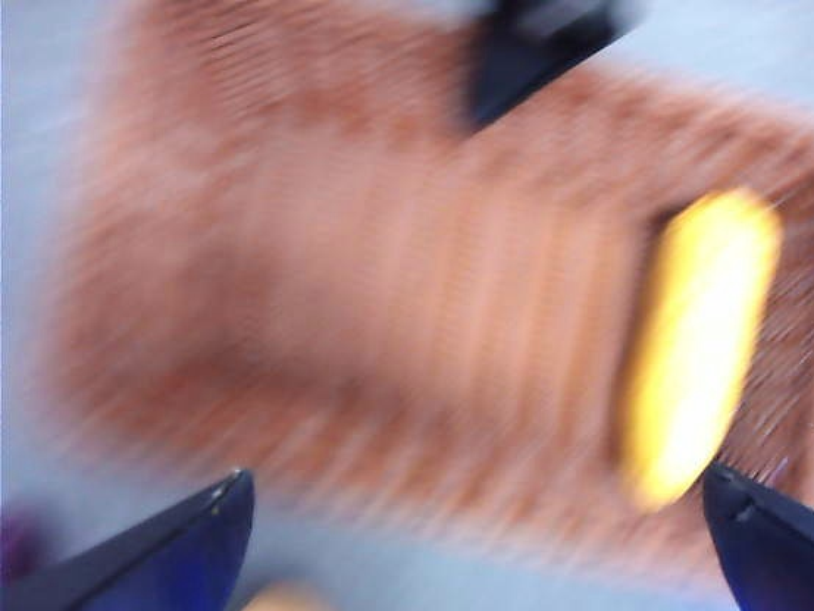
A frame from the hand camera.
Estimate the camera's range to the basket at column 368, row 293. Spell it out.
thirty-four centimetres
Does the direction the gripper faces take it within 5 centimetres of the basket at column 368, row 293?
no
